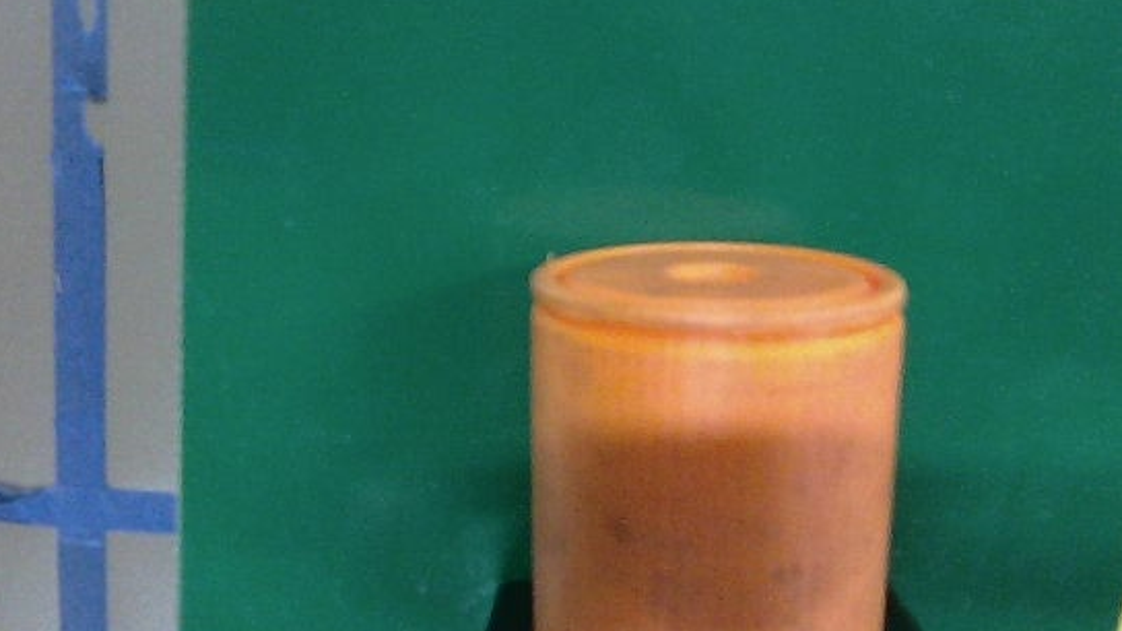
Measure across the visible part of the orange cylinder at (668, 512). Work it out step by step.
True size ≈ 4.7 cm
Edge pixels: (535, 512), (889, 512)
Apparent size = 889 − 535 = 354 px
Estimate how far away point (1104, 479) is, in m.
0.167
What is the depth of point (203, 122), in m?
0.139
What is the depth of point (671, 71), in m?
0.143
